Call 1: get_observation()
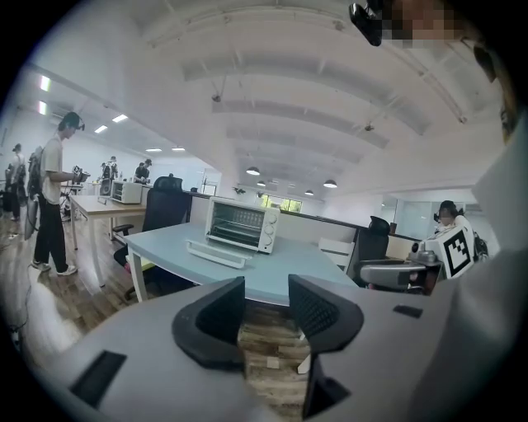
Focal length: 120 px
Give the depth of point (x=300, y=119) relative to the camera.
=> 295.2 cm.
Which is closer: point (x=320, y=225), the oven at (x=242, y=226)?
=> The oven at (x=242, y=226).
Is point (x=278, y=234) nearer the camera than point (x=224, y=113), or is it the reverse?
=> Point (x=278, y=234).
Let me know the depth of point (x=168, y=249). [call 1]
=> 48.5 cm.
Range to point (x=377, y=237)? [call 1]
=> 99.6 cm.
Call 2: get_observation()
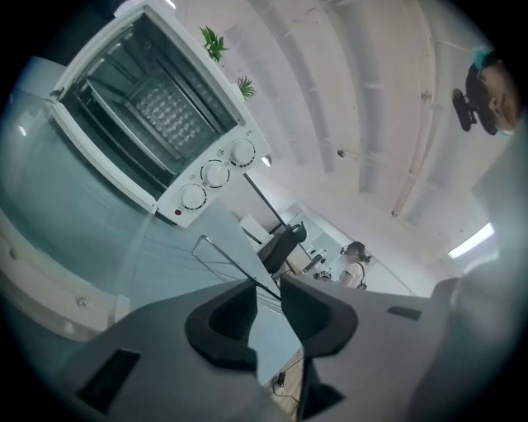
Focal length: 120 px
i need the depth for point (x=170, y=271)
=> 15.8 cm.
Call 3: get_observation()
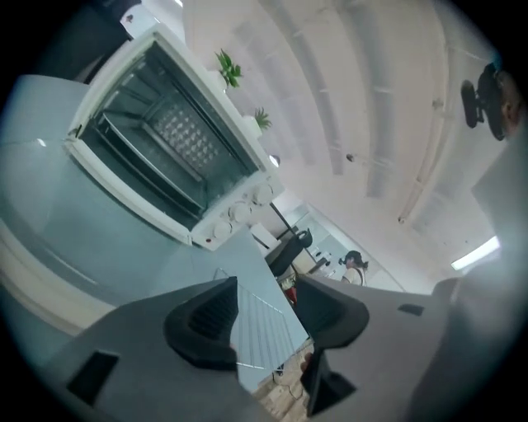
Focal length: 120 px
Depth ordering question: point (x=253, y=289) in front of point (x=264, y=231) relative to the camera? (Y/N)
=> Y.
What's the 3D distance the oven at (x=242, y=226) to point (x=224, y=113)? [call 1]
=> 395.8 cm.
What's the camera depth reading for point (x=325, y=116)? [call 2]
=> 243.9 cm.
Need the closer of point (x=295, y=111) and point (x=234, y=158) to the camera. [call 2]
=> Point (x=234, y=158).
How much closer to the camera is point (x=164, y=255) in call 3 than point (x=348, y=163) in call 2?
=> 272.0 cm.
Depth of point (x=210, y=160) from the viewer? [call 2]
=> 19.7 cm.
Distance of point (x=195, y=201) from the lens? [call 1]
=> 121.2 cm.
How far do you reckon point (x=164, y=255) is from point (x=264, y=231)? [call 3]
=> 84.3 cm.
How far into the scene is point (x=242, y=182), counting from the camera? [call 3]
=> 25.5 cm.
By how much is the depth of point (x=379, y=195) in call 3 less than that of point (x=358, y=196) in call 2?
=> 55.4 cm.
